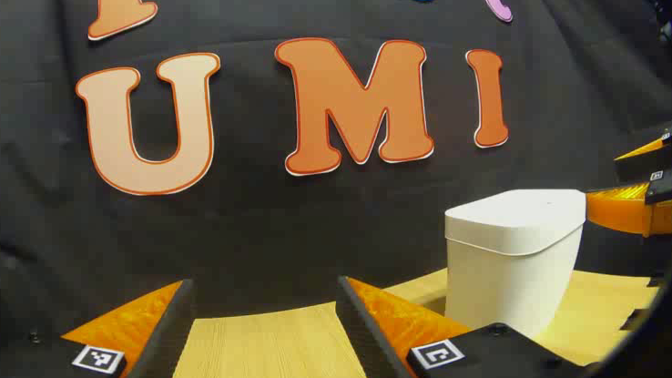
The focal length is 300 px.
### dist the surface at (242, 338) to the surface at (50, 53)?
(A) 863 millimetres
(B) 180 millimetres
(C) 394 millimetres
A

### How far apart, point to point, are the surface at (454, 230) and the surface at (93, 276)?
(A) 172 millimetres
(B) 726 millimetres
(C) 84 millimetres
(D) 353 millimetres
B

### At what distance from the camera does the surface at (197, 150) appear?
(A) 1091 millimetres
(B) 498 millimetres
(C) 737 millimetres
B

### Which is closer to the camera if you compare the surface at (303, 306) and the surface at (454, 230)?
(A) the surface at (454, 230)
(B) the surface at (303, 306)
A

### What's the as-the-crow-flies distance from the surface at (303, 306) to the surface at (253, 45)?
(A) 355 millimetres
(B) 648 millimetres
B

